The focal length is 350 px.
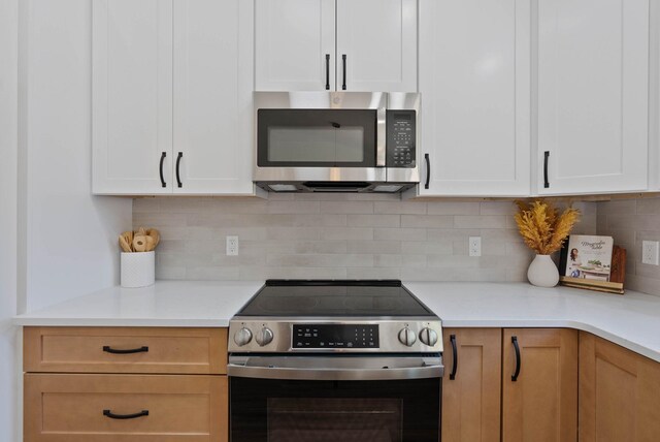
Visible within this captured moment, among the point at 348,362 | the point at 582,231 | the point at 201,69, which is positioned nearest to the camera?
the point at 348,362

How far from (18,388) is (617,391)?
79.0 inches

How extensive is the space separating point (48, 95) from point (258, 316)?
120 cm

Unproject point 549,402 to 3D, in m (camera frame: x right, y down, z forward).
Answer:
(0.78, 0.65, 1.27)

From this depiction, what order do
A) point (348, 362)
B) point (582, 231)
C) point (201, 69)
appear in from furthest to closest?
point (582, 231) > point (201, 69) > point (348, 362)

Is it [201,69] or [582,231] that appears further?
[582,231]

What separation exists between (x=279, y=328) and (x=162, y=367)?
1.44ft

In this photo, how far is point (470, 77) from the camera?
5.27 ft

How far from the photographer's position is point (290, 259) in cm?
195

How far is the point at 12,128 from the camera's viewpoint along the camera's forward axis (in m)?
1.27

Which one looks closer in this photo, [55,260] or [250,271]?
[55,260]

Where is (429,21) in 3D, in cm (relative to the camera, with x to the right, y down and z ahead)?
(45, -90, 160)

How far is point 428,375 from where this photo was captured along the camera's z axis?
1216 millimetres

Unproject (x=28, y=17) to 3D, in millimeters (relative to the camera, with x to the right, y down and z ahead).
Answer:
(-1109, -749, 1305)

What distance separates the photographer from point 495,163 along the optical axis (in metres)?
1.61

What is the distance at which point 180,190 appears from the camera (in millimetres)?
1613

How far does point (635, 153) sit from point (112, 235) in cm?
233

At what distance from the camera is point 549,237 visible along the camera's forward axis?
71.1 inches

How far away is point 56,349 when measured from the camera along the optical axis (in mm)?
1262

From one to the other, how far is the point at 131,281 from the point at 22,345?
529mm

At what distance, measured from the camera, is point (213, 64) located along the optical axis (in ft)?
5.24

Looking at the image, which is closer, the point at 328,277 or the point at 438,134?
the point at 438,134

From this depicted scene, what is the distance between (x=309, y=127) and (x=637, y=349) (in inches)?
53.2
